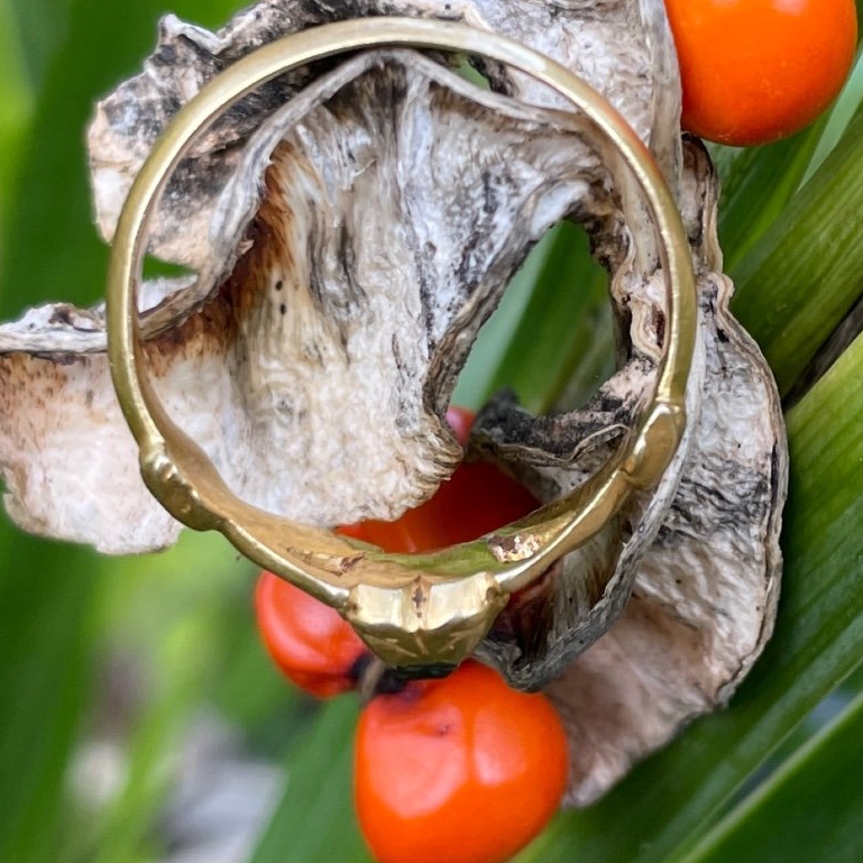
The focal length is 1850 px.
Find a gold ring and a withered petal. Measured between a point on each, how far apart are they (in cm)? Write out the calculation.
Gold ring: at (350, 567), depth ~ 6.3 cm
Withered petal: at (406, 292), depth ~ 6.6 cm
Gap in the image plane ~ 1.0 cm
Depth gap = 6.6 - 6.3 = 0.3 cm
Distance = sqrt(gap in the image plane**2 + depth gap**2) = sqrt(1.0**2 + 0.3**2) = 1.0 cm
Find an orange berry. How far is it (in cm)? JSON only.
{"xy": [755, 21], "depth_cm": 6.4}
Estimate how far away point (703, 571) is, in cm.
7.0
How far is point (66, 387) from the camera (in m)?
0.070
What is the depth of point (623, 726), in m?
0.077
